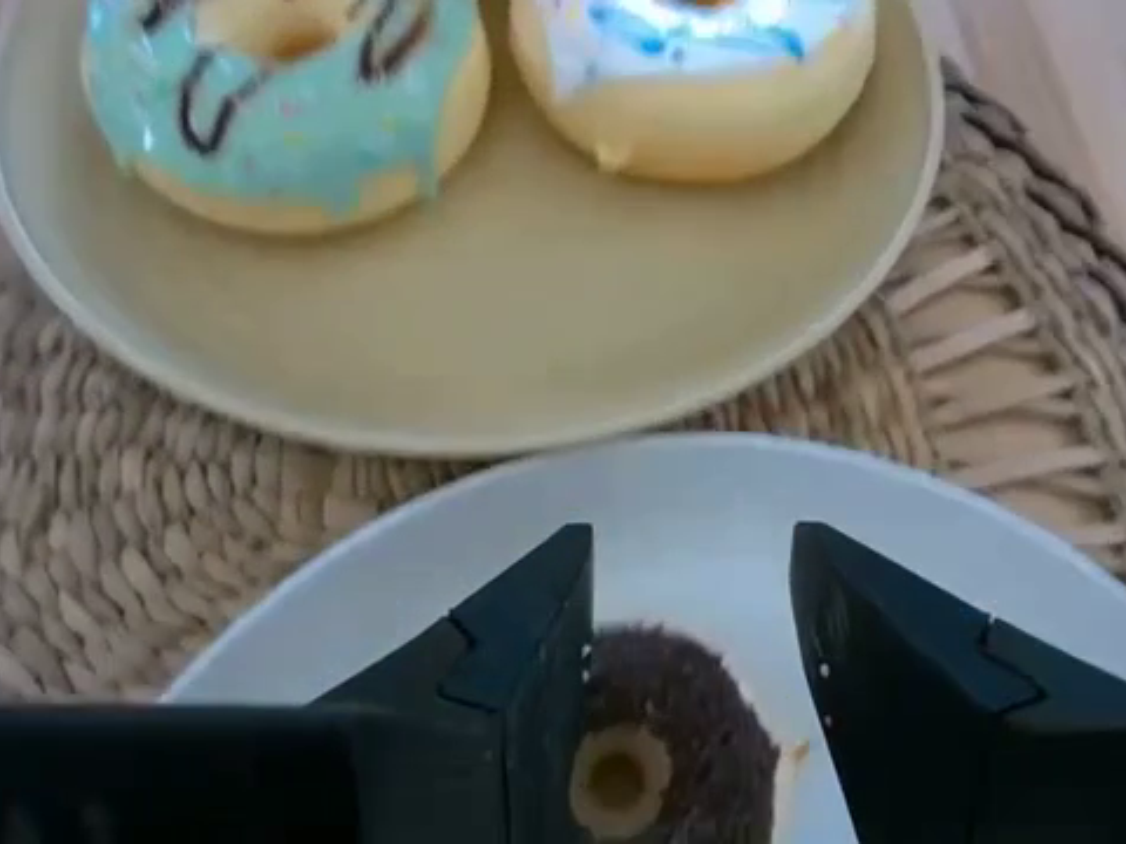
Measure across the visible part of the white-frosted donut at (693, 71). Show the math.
Actual size ~ 7.0 cm
Edge pixels: (531, 91), (859, 91)
Size in pixels = 859 - 531 = 328 px
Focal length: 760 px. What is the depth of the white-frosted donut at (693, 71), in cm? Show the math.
Depth = focal length * actual size / size in pixels = 760 * 7.0 / 328 = 16.2 cm
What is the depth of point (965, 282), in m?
0.178
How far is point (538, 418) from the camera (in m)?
0.137
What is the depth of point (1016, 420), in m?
0.165
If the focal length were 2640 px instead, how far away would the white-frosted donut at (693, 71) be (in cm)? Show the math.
Depth = focal length * actual size / size in pixels = 2640 * 7.0 / 328 = 56.3 cm
